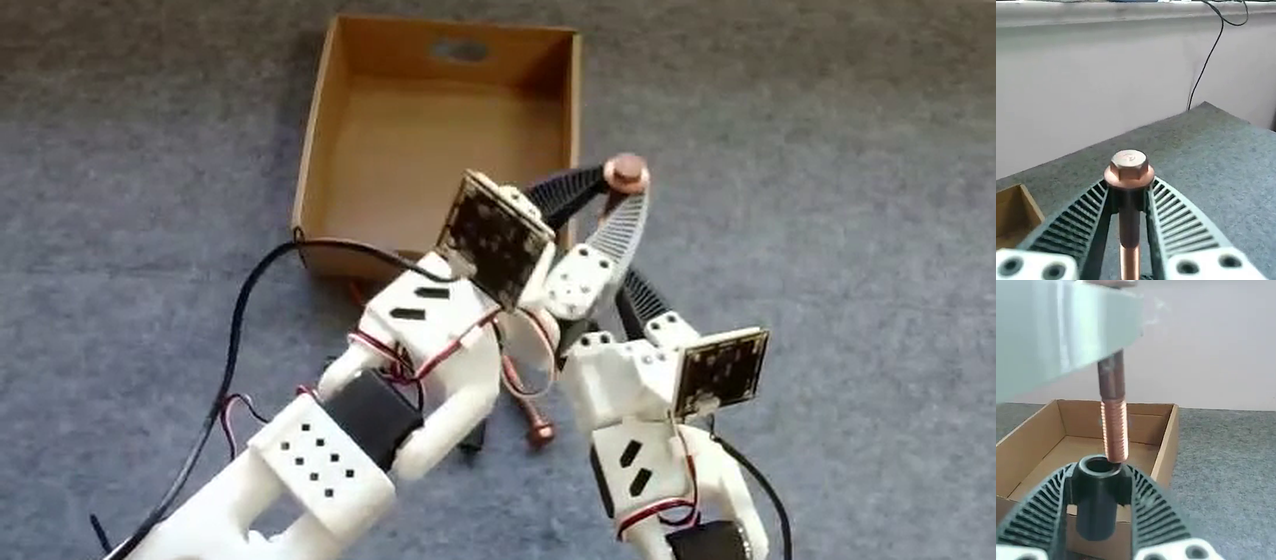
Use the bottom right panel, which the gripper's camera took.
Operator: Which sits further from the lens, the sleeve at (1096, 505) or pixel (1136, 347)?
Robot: pixel (1136, 347)
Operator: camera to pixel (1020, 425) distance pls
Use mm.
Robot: 311
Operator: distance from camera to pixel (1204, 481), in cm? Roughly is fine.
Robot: 31
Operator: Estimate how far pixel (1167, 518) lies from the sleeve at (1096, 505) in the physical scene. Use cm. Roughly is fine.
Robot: 3
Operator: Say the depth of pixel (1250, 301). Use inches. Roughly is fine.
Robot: 14
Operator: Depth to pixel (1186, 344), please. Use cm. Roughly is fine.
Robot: 41
